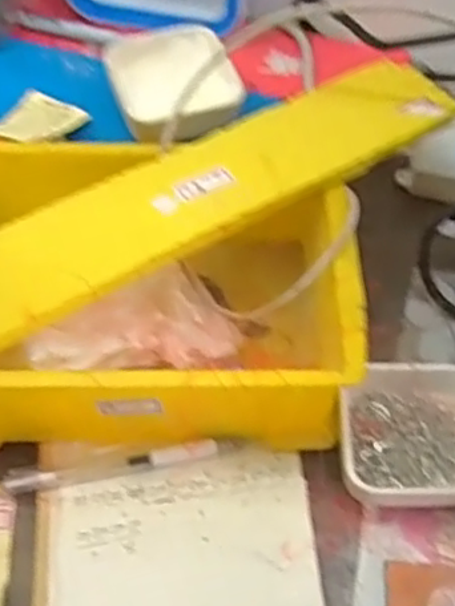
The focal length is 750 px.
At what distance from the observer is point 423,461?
41.3 cm

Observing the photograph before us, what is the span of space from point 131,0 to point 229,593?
18.10 inches

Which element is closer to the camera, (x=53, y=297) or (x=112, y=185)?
(x=53, y=297)

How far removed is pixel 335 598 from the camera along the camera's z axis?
37.5 cm

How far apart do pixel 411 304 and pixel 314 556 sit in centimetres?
19.0

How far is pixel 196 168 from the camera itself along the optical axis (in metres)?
0.447

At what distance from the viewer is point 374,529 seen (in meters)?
0.399

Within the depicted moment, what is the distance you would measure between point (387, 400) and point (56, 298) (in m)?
0.199

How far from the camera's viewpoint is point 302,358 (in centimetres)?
46.2

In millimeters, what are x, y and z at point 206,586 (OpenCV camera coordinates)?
(-11, 147, 369)

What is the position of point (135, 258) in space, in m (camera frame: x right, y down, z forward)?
(-0.048, -0.021, 0.405)

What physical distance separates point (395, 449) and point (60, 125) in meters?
0.314

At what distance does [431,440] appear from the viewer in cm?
42.0

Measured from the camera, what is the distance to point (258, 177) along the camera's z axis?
44.2cm

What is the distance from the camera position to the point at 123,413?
1.306 ft

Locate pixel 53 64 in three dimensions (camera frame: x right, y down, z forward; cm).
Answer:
(-12.5, -16.7, 59.0)

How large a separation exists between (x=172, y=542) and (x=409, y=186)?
1.026 ft

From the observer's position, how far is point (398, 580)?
1.242 ft
